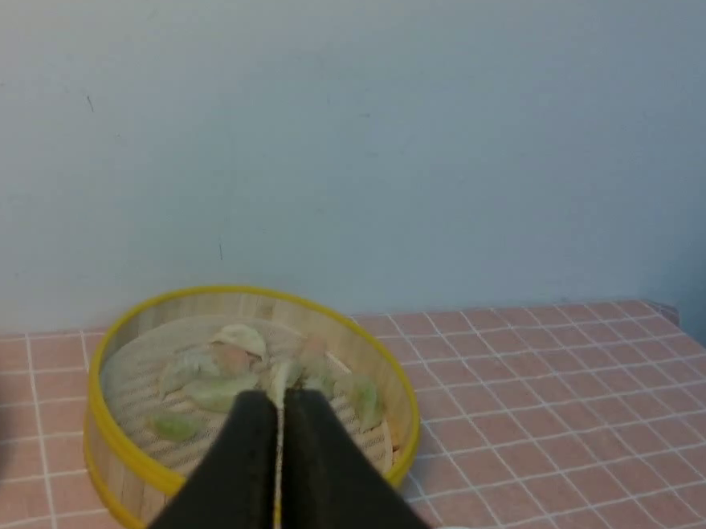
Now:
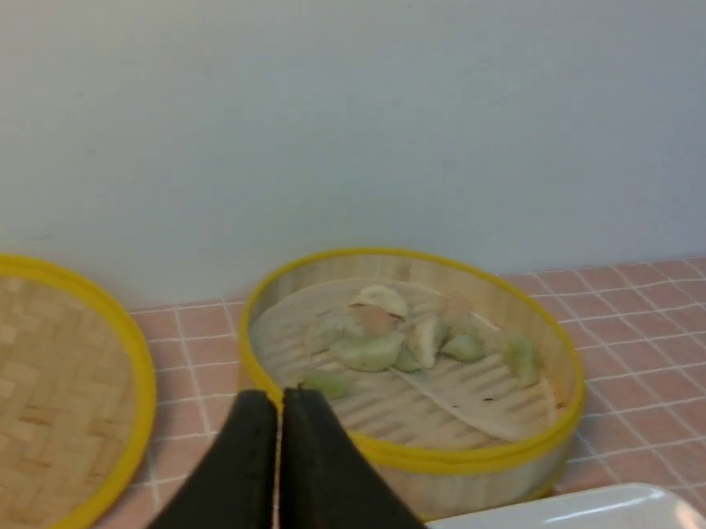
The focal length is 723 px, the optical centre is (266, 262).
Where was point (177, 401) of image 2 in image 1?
[17, 440]
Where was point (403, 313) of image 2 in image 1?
[261, 352]
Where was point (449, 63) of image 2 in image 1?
[314, 112]
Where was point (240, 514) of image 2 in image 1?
on the gripper
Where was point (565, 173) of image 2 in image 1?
[418, 222]
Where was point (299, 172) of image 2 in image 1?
[162, 207]
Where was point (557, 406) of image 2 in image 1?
[393, 449]
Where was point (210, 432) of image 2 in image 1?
[48, 474]
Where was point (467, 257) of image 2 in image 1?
[326, 296]
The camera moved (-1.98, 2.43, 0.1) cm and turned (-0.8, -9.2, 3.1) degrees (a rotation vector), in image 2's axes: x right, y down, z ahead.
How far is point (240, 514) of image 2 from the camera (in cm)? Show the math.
In image 1: it moves with the camera, so can't triangulate
Depth: about 7.8 cm
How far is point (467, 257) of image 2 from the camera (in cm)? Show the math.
In image 1: (326, 296)
Lens distortion: small
Corrected for the turn = (326, 296) rotated by (0.8, 9.2, -3.1) degrees = (447, 280)
Shift in y = 280 - 257 = 23 px
Pixels from centre = 280 - 262 = 18 px
Depth = (focal length * move down - pixels from centre * move ahead) / shift = (723 * 2.43 - 18 * 0.1) / 23 = (1756.89 - 1.8) / 23 = 1755.09 / 23 = 76.3 cm
